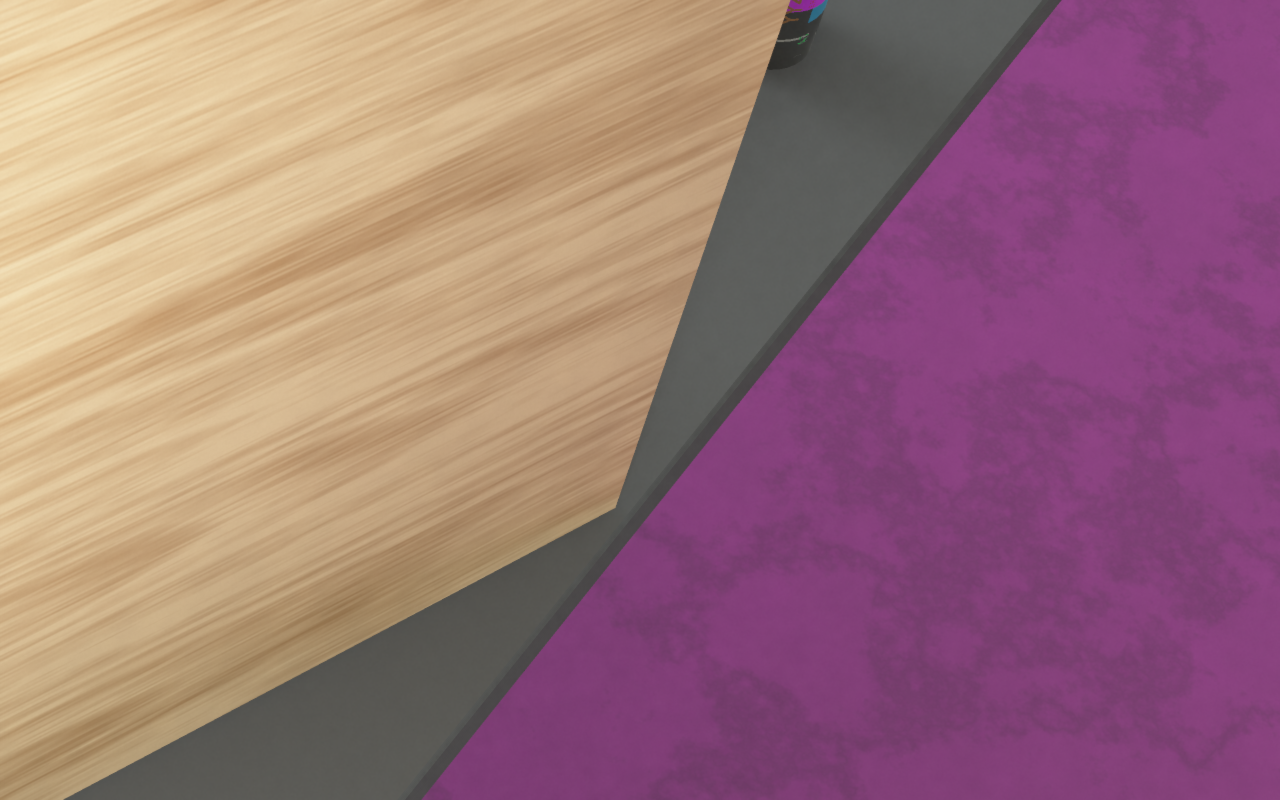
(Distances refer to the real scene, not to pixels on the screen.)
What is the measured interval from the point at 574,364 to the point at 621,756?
84.2cm

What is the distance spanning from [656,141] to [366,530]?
0.653 feet

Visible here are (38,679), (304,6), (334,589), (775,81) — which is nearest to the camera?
(304,6)

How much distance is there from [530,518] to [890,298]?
1.023 metres

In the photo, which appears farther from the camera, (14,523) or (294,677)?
(294,677)

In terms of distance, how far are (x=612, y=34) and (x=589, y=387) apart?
233mm

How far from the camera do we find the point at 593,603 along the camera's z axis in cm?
229.8

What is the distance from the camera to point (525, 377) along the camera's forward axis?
4.605ft

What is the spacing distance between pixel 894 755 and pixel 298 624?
89.6cm

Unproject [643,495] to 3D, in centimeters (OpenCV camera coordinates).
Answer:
(0.1, 4.0, 156.3)

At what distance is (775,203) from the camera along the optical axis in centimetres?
167.8

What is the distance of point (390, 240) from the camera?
1254 mm

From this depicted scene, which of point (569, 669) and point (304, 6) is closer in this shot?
point (304, 6)

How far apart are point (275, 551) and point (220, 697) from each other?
0.092m

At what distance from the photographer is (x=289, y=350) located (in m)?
1.266

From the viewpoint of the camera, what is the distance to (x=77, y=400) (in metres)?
1.198

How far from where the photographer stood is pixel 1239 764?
7.628 feet

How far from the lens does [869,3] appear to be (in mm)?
1768

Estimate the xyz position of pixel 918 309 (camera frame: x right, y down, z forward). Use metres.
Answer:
(0.188, -0.061, 2.499)

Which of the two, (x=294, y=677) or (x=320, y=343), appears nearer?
(x=320, y=343)

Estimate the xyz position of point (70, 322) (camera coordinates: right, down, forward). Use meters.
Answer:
(-0.178, -0.024, 1.159)

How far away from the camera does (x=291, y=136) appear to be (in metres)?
1.162

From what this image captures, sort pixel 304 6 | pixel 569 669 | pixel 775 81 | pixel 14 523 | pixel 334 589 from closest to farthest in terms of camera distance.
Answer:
pixel 304 6, pixel 14 523, pixel 334 589, pixel 775 81, pixel 569 669
